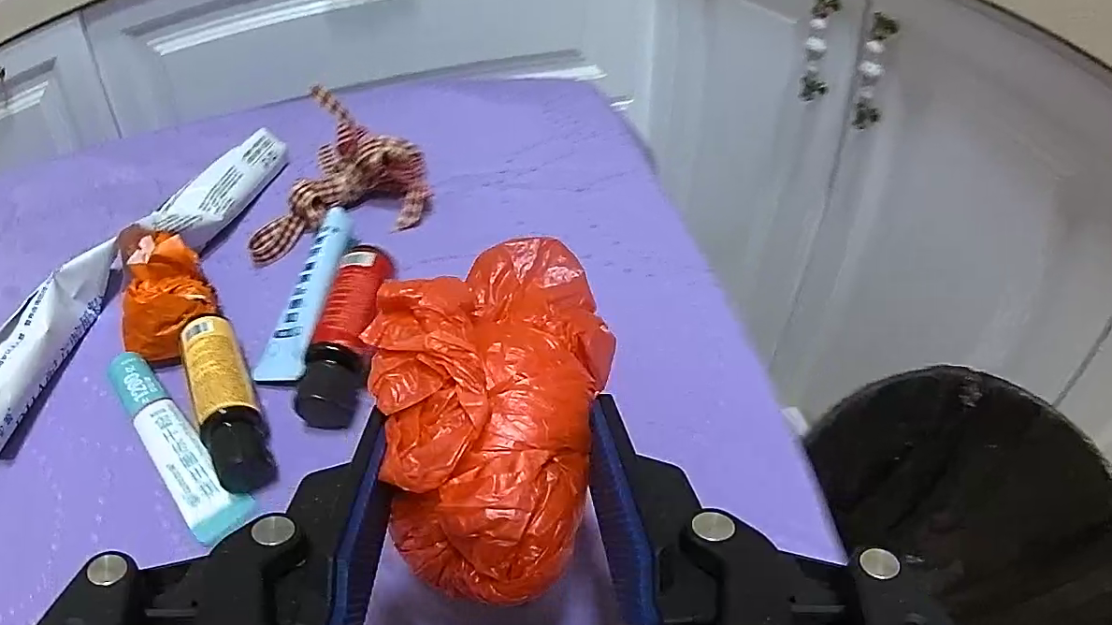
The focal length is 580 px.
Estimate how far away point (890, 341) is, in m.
0.50
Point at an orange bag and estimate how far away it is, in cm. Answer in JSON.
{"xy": [161, 296], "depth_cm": 19.5}
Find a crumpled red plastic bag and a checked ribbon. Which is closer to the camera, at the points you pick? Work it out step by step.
Crumpled red plastic bag: pixel (493, 380), depth ~ 10.9 cm
Checked ribbon: pixel (362, 183), depth ~ 28.2 cm
Comparison: 10.9 < 28.2
Answer: crumpled red plastic bag
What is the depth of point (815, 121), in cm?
53.9
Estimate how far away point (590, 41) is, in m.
0.80
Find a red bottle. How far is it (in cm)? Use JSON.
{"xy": [343, 324], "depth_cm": 19.2}
